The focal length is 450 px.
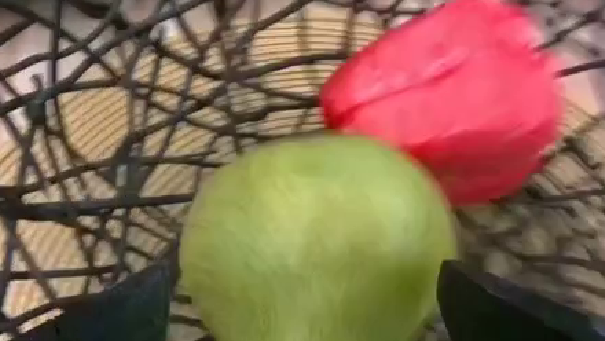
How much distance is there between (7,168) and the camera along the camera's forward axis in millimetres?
208

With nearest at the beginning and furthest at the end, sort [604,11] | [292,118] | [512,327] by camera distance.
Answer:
[512,327] < [292,118] < [604,11]

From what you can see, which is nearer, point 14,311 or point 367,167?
point 367,167

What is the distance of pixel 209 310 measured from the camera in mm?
113

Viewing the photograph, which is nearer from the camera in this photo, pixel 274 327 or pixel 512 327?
pixel 512 327

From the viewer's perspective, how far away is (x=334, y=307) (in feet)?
0.343

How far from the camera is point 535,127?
0.467 ft

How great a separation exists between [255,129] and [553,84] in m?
0.111

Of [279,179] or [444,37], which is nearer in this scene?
[279,179]

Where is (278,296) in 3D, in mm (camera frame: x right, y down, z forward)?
(-6, 30, 104)

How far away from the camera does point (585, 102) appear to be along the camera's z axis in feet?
0.858

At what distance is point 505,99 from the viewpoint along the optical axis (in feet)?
0.471

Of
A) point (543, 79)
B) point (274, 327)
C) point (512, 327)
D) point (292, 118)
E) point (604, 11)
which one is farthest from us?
point (604, 11)

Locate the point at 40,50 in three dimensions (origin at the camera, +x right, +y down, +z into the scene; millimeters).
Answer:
(-147, -68, 242)

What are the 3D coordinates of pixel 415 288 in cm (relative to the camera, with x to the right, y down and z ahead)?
(2.9, 3.1, 11.7)

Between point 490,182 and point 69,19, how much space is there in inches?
9.40

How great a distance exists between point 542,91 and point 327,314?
0.098 m

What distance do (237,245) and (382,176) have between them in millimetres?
42

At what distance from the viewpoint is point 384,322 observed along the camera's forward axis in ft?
0.362

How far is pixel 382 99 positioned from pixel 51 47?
19.7 centimetres

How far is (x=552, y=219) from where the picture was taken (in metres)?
0.218

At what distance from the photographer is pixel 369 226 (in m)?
0.111

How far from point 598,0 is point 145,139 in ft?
0.966
